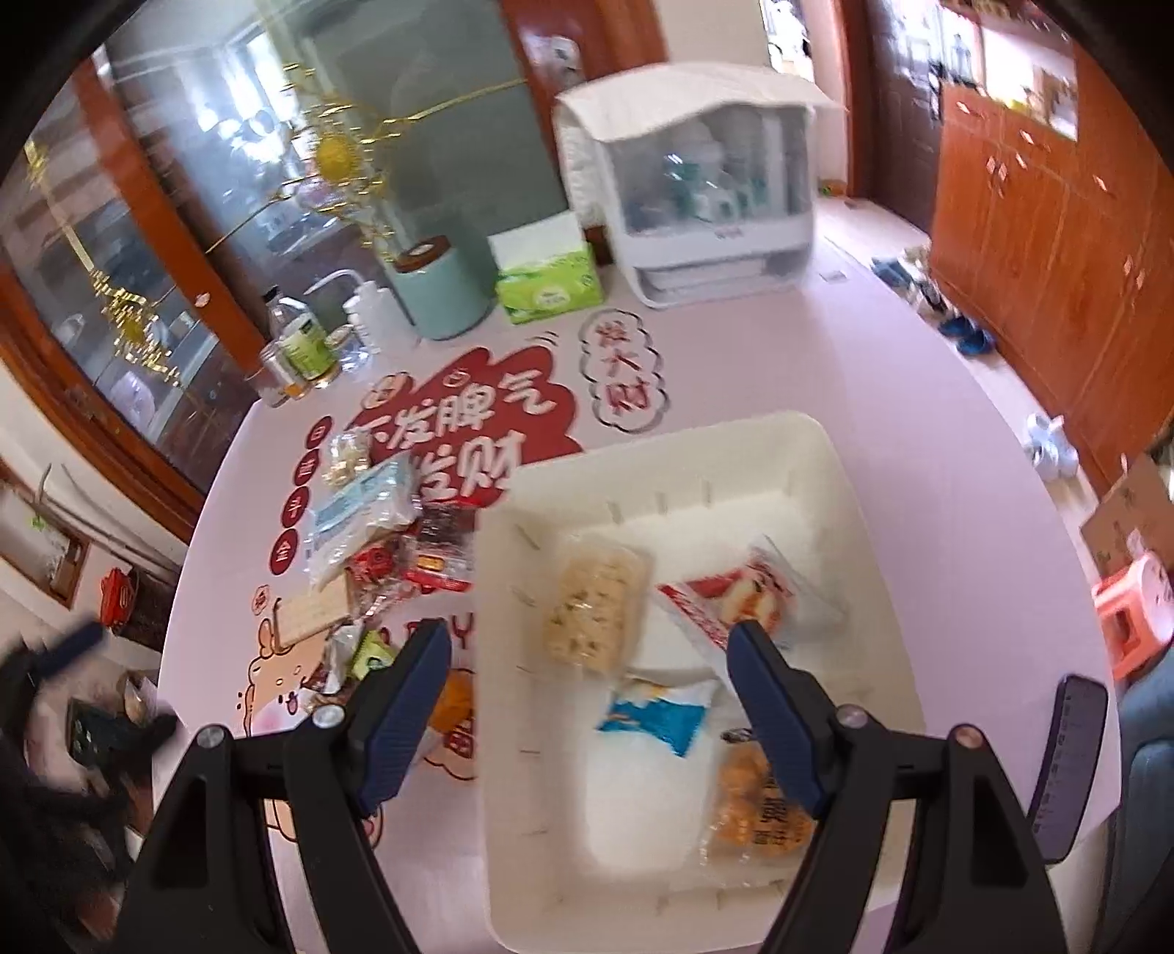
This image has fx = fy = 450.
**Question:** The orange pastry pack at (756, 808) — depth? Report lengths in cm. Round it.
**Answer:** Its depth is about 20 cm.

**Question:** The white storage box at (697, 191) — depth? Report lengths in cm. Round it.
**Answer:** Its depth is about 40 cm.

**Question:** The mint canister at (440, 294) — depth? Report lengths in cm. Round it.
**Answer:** Its depth is about 55 cm.

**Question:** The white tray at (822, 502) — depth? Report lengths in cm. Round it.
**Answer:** Its depth is about 29 cm.

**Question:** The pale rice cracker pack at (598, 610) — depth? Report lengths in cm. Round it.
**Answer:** Its depth is about 30 cm.

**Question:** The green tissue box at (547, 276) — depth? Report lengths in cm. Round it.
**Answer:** Its depth is about 53 cm.

